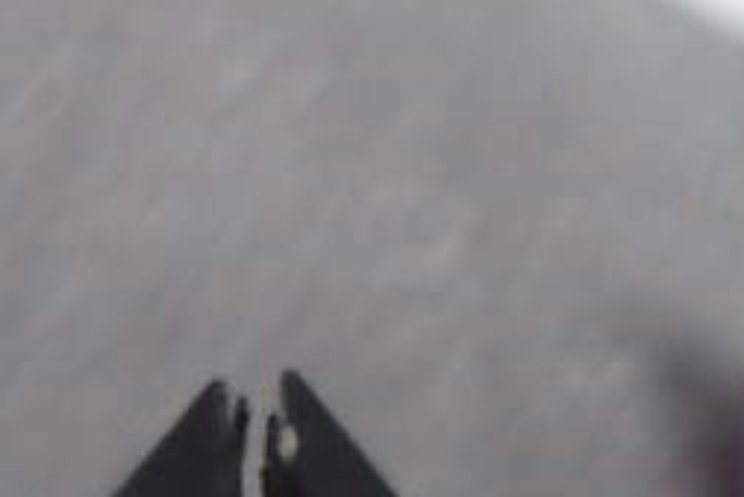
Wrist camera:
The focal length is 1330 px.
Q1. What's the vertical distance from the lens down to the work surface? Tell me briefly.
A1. It's 197 millimetres up.

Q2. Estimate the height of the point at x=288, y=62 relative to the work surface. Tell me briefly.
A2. It's 0 millimetres up.

